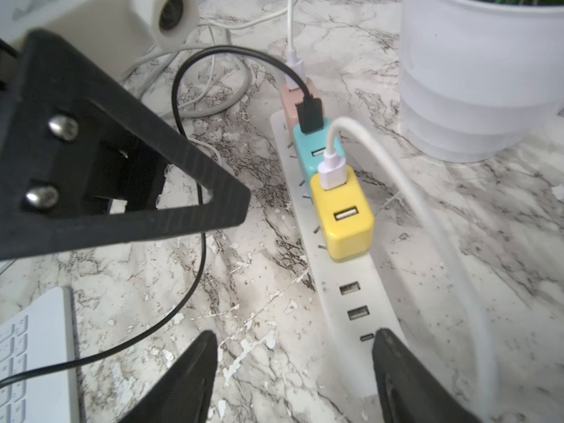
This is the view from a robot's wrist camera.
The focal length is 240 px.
Which object has the greater depth, point (396, 154) or point (163, 47)?
=> point (396, 154)
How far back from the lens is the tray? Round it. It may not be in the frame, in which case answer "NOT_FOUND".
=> NOT_FOUND
Range to point (496, 284)? A rough figure will do.
=> 153 mm
Report the depth value at the yellow charger. A rough figure will do. It may not be in the frame, in which case answer "NOT_FOUND".
=> 124 mm
Estimate, in the real 3D scene, the distance from point (32, 202) to the white power strip at (370, 289). A rough figure will do. It may not be in the frame, in which case answer "NOT_FOUND".
=> 153 mm
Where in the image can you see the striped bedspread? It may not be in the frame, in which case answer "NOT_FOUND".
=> NOT_FOUND
